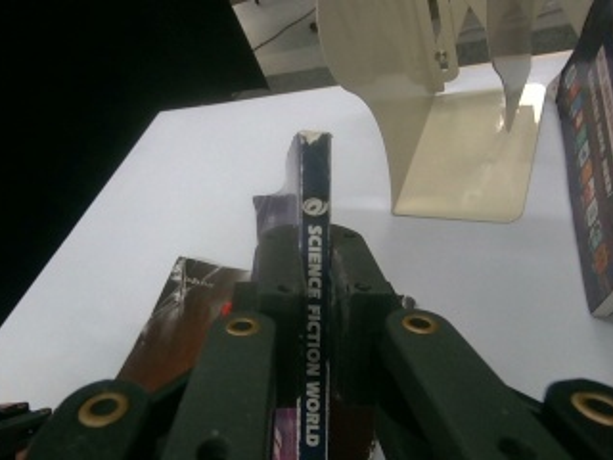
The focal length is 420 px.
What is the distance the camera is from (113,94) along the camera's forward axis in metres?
1.384

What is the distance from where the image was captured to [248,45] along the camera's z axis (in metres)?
1.465

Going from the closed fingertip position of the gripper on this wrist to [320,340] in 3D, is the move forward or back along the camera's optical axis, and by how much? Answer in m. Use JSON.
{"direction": "back", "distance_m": 0.022}

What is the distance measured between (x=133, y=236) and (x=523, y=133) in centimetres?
37.6

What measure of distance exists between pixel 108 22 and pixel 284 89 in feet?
2.379

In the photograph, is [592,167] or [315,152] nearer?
[315,152]

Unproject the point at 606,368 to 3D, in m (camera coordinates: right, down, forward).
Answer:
(0.144, 0.067, 0.213)

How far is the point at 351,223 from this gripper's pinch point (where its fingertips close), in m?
0.221

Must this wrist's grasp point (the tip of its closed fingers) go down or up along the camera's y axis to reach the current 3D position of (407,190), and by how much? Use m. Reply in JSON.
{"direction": "up", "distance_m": 0.039}

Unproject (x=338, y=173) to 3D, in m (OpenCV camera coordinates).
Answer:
(0.027, -0.050, 0.372)

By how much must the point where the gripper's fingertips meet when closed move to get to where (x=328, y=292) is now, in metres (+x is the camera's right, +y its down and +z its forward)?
(0.006, 0.005, -0.021)

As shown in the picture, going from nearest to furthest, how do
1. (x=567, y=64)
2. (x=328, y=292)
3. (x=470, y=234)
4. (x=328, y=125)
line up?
(x=328, y=292)
(x=470, y=234)
(x=567, y=64)
(x=328, y=125)

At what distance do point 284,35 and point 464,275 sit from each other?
2.093 meters

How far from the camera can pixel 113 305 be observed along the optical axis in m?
0.384

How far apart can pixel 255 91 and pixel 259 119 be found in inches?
50.08

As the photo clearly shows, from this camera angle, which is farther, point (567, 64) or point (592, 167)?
point (567, 64)

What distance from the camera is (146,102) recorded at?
1510 millimetres

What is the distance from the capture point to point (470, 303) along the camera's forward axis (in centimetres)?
25.7

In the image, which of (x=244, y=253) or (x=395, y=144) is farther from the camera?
(x=244, y=253)

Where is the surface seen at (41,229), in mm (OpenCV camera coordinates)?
(-802, -3, 1186)

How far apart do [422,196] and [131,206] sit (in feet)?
1.094

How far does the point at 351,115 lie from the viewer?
1.367 ft

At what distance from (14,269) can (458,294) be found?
126.6 centimetres

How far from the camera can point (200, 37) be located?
1.440 meters

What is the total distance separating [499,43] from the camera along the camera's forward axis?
0.765 feet

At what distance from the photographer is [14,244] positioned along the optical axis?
1.115m

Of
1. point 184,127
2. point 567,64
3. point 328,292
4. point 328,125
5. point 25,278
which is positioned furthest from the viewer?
point 25,278
